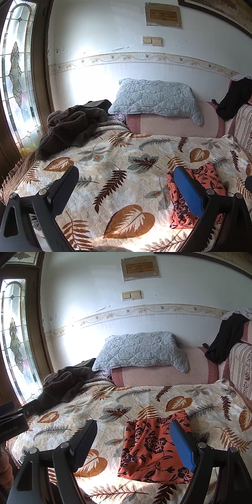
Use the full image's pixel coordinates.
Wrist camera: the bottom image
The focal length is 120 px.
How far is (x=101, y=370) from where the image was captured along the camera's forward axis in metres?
0.989

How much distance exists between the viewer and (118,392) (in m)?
0.779

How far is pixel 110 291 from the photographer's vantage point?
895mm

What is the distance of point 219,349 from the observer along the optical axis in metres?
0.649

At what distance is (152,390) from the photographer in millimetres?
734

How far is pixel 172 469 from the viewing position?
21.8cm

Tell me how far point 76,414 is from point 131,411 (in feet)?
0.942

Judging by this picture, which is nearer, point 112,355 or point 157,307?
point 112,355

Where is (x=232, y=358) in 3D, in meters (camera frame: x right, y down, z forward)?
(0.713, -0.154, 0.564)

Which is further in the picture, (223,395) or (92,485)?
(223,395)

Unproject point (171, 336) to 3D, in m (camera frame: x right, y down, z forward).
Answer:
(0.329, -0.314, 0.793)

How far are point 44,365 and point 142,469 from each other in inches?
55.68

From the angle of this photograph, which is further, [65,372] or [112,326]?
[112,326]

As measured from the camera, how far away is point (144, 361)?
737mm

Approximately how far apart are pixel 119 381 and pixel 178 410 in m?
0.489

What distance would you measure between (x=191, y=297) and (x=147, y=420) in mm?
1065

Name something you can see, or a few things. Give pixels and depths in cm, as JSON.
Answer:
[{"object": "leaf-patterned bedspread", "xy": [149, 401], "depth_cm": 62.7}]

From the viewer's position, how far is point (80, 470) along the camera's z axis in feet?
0.949
